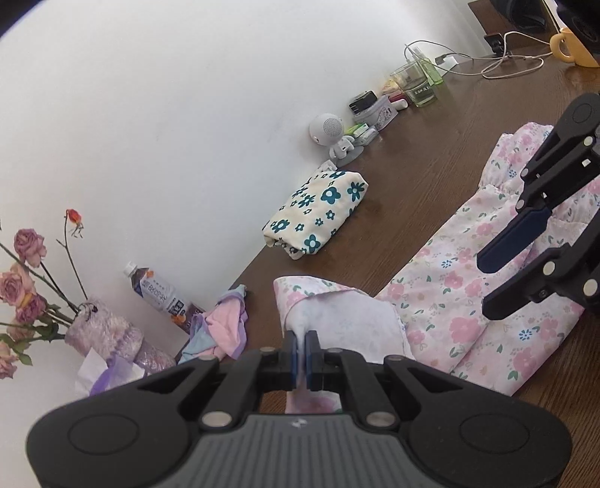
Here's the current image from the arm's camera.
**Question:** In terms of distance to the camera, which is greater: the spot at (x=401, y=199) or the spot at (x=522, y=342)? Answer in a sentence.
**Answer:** The spot at (x=401, y=199), it's more distant.

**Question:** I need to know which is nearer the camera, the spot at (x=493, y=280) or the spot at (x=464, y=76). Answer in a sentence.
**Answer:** The spot at (x=493, y=280) is closest.

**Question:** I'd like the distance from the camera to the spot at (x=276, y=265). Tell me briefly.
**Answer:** Estimated at 513 millimetres.

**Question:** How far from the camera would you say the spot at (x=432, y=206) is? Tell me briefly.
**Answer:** 309 millimetres or so.

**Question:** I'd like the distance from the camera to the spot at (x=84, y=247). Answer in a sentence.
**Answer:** I'd say 474 millimetres.

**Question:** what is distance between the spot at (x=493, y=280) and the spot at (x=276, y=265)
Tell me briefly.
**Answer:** Around 386 millimetres, point to point.

